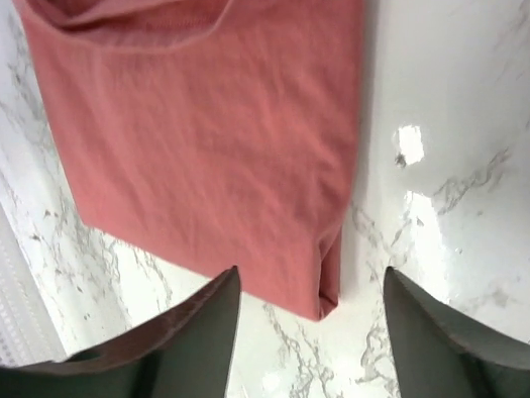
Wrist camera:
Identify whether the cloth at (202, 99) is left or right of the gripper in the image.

left

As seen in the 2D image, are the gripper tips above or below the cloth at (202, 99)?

below

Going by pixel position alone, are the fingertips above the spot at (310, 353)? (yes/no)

yes

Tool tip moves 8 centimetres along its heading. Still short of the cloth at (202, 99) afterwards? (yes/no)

yes

